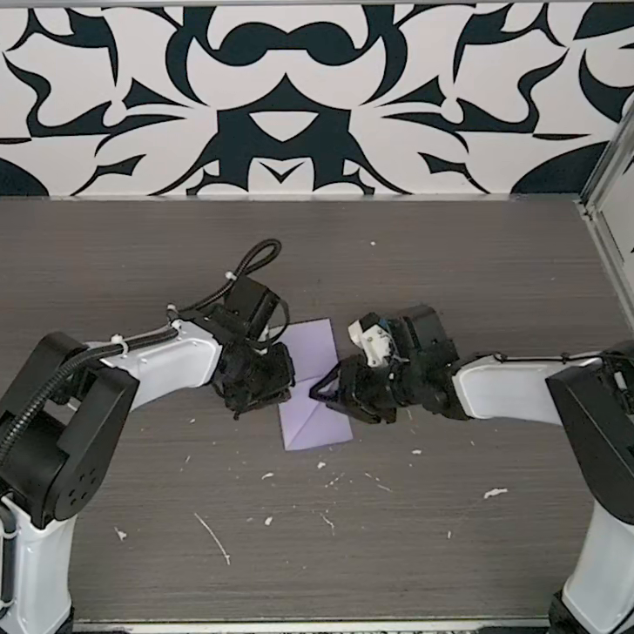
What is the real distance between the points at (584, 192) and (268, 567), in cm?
93.8
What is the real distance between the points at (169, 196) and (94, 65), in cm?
29.6
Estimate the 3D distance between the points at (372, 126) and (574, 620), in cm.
79.9
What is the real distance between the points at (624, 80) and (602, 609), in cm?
84.5
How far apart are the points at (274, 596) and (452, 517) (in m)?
0.255
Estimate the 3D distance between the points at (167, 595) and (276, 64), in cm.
79.3
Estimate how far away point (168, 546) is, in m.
0.849
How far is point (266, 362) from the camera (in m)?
0.875
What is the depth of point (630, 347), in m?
0.562
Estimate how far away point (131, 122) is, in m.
1.159
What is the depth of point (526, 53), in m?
1.067
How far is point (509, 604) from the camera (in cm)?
80.5
